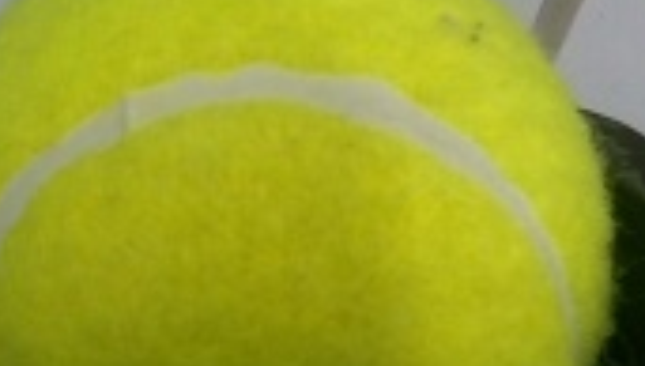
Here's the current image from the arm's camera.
Need depth of the point at (x=439, y=235) from the camera.
2.6 inches
Need depth of the point at (x=420, y=299) from the camera.
2.6 inches
Need depth of the point at (x=643, y=126) from the camera.
13.7 inches
Need depth of the point at (x=492, y=235) from the camera.
2.7 inches
Need depth of the point at (x=386, y=205) from the camera.
2.6 inches
Need depth of the point at (x=179, y=333) from the camera.
2.4 inches
What's the range from the camera to the point at (x=314, y=296)?
2.5 inches
